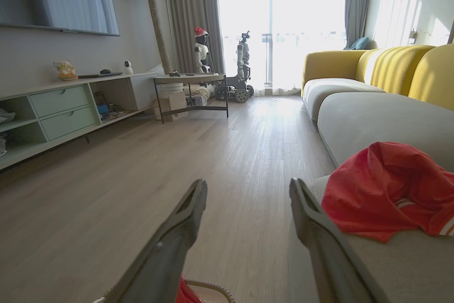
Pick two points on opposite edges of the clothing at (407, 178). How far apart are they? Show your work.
Actual span ≈ 12.3 cm
Edge pixels: (393, 234), (415, 148)
Span in the image = √((415 - 393)² + (234 - 148)²) = 89 px
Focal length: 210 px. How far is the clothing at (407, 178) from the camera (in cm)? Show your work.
Depth = focal length × actual span / span in the image = 210 × 12.3 / 89 = 29.0 cm
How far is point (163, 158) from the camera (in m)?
1.445
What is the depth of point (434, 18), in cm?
158.0
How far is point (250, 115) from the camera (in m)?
2.454
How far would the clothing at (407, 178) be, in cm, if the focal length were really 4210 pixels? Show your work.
Depth = focal length × actual span / span in the image = 4210 × 12.3 / 89 = 581.8 cm
